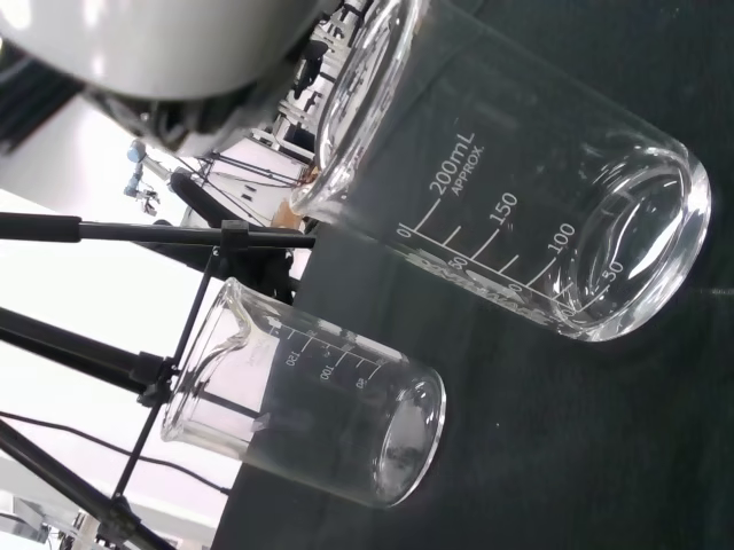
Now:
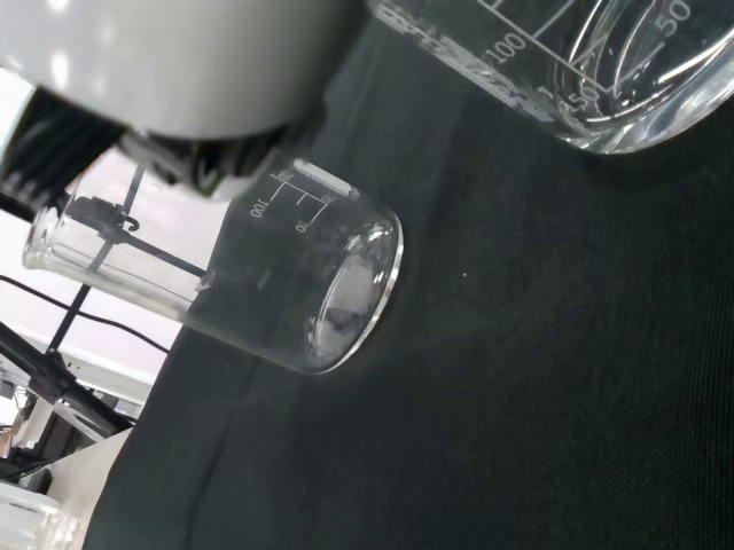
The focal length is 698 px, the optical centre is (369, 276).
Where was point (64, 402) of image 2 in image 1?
[130, 543]
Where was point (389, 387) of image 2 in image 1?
[449, 518]
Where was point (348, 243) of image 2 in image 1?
[398, 395]
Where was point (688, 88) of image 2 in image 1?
[638, 301]
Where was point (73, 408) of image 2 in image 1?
[139, 548]
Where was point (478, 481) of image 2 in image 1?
out of view
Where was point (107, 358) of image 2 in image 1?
[145, 491]
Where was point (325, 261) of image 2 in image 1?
[379, 412]
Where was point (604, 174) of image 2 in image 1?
[590, 354]
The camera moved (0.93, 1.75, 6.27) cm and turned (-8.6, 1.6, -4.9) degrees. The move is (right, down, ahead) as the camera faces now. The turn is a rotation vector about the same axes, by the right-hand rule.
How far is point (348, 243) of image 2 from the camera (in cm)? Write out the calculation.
In image 1: (398, 395)
Lens distortion: small
Without the rotation = (398, 395) rotated by (8.6, -1.6, 4.9) degrees = (373, 290)
Shift in y = 290 − 243 = 47 px
Pixels from centre = 290 − 276 = 14 px
Depth = (focal length × move down − pixels from centre × move ahead) / shift = (698 × 1.75 − 14 × 6.27) / 47 = (1221.5 − 87.78) / 47 = 1133.72 / 47 = 24.1 cm
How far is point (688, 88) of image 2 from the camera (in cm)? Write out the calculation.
In image 1: (638, 301)
Lens distortion: small
Without the rotation = (638, 301) rotated by (8.6, -1.6, 4.9) degrees = (618, 218)
Shift in y = 218 − 88 = 130 px
Pixels from centre = 218 − 276 = -58 px
Depth = (focal length × move down − pixels from centre × move ahead) / shift = (698 × 1.75 − (-58) × 6.27) / 130 = (1221.5 − (-363.66)) / 130 = 1585.16 / 130 = 12.2 cm
